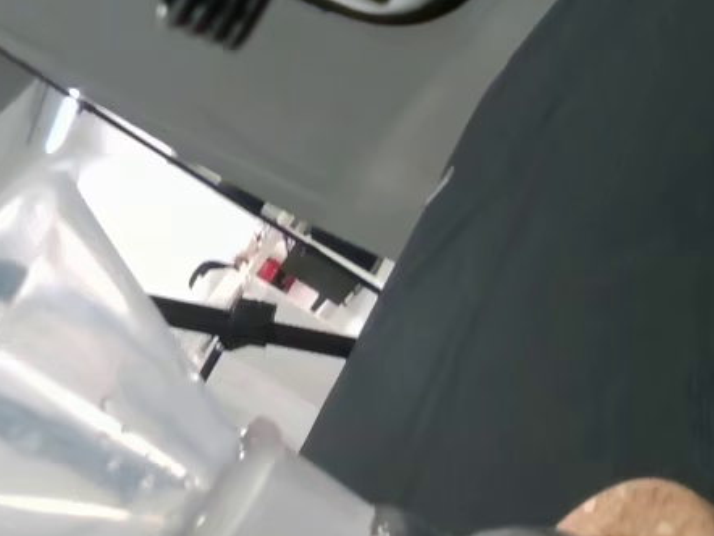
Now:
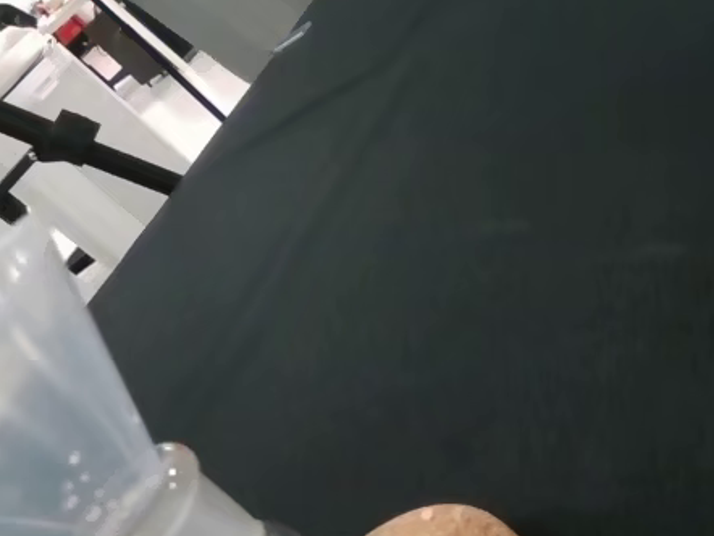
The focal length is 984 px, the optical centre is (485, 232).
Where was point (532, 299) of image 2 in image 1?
[691, 296]
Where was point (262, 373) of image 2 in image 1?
[439, 474]
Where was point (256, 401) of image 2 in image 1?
[436, 502]
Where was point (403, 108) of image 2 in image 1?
[539, 192]
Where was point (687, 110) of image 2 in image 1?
out of view
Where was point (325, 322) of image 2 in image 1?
[492, 403]
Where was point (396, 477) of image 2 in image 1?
hidden
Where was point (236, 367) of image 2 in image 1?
[415, 478]
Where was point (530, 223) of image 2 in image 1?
[676, 229]
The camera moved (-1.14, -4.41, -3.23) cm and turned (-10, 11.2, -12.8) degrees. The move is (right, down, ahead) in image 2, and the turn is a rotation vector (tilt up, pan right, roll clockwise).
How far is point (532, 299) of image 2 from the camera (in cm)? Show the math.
Match in image 1: (691, 296)
Lens distortion: small
With the camera's turn undone = (691, 296) rotated by (10, -11.2, 12.8) degrees = (497, 147)
Shift in y = 147 - 299 = -152 px
Pixels from centre = 147 - 232 = -85 px
Depth = (focal length × move down - pixels from centre × move ahead) / shift = (984 × (-4.41) - (-85) × (-3.23)) / (-152) = (-4339.44 - 274.55) / (-152) = -4613.99 / (-152) = 30.4 cm
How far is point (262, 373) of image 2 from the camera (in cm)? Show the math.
Match in image 1: (439, 474)
Lens distortion: small
With the camera's turn undone = (439, 474) rotated by (10, -11.2, 12.8) degrees = (212, 266)
Shift in y = 266 - 373 = -107 px
Pixels from centre = 266 - 232 = 34 px
Depth = (focal length × move down - pixels from centre × move ahead) / shift = (984 × (-4.41) - 34 × (-3.23)) / (-107) = (-4339.44 - (-109.82)) / (-107) = -4229.62 / (-107) = 39.5 cm
